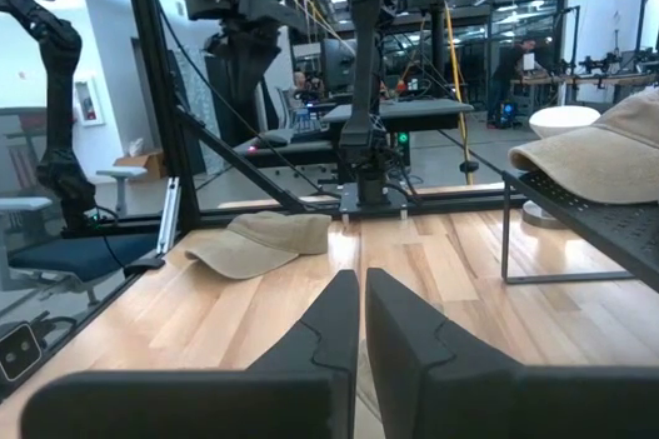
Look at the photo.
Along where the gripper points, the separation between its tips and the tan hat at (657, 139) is 22.4 centimetres.
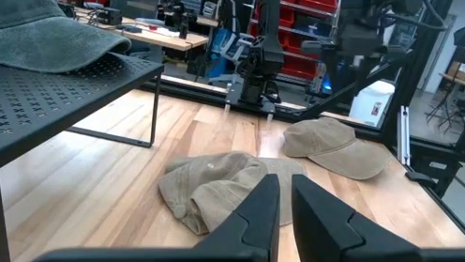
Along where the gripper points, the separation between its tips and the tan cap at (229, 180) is 22.9 centimetres.
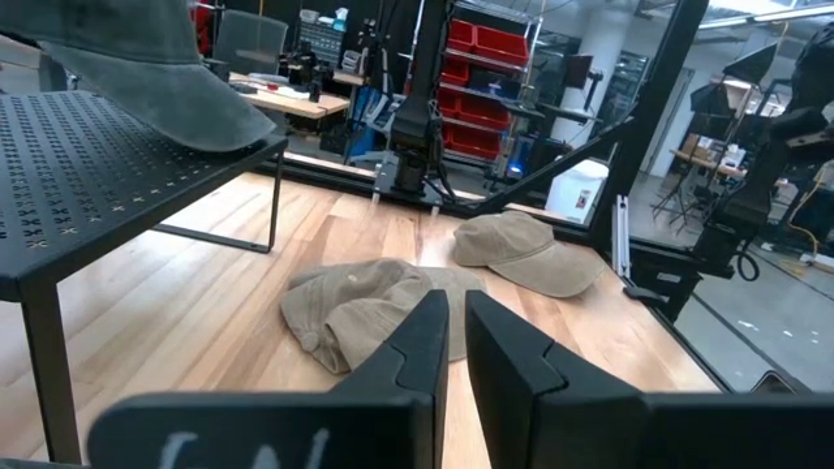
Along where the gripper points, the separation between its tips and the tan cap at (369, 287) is 25.7 centimetres.
